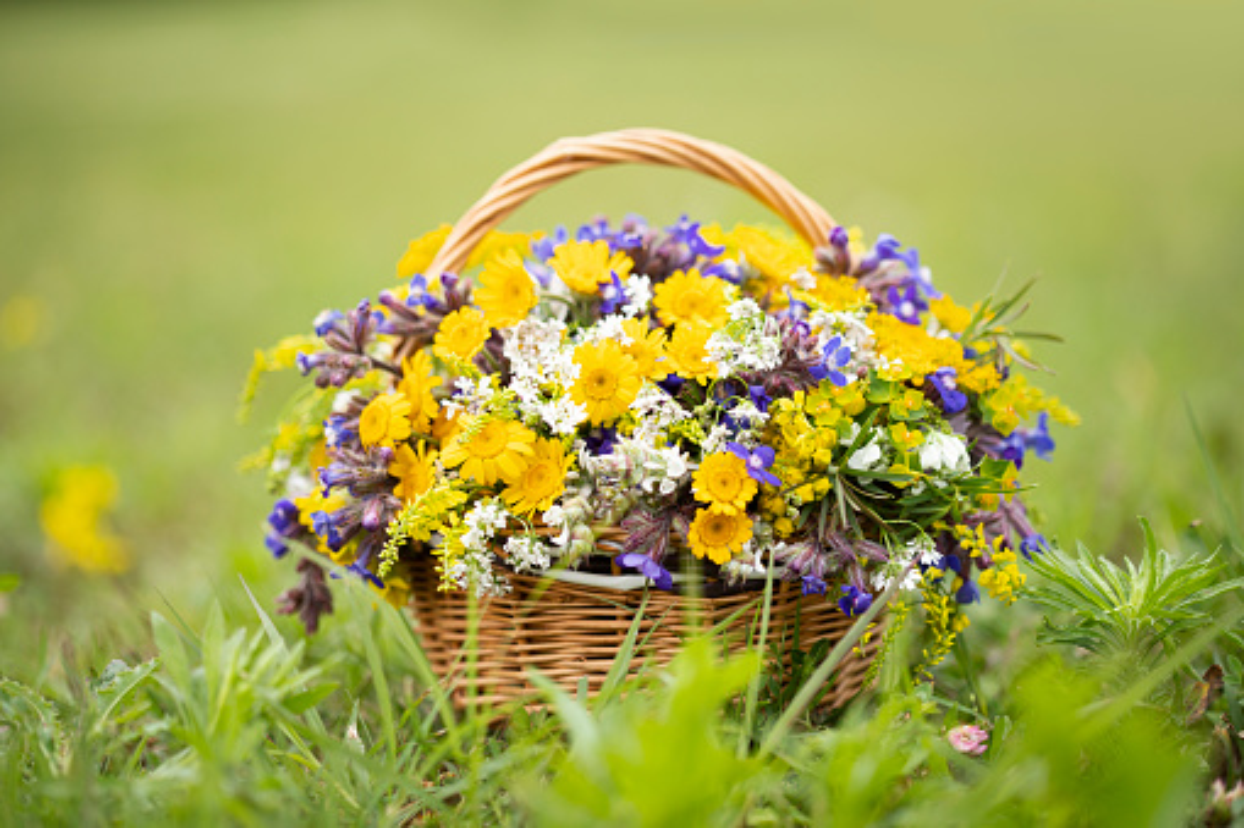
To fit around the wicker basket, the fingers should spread 9 inches.
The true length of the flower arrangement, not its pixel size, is 15 inches.
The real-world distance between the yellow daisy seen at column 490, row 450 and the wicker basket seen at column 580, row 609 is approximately 4 inches.
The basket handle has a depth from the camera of 36 inches.
